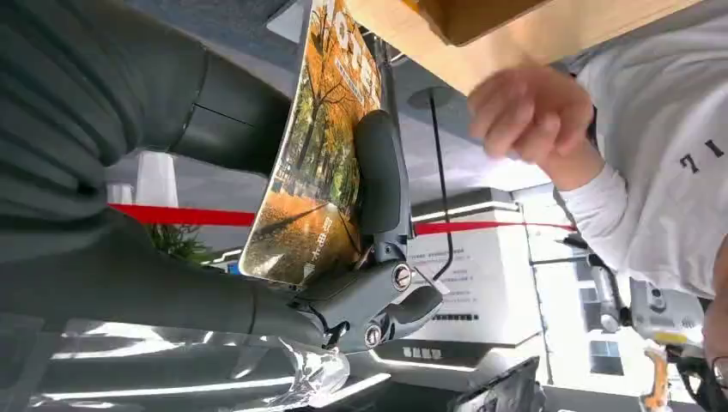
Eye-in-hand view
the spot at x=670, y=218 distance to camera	60 centimeters.
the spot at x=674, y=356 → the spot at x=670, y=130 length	128 centimeters.
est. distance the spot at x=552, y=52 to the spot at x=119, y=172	316 centimeters.
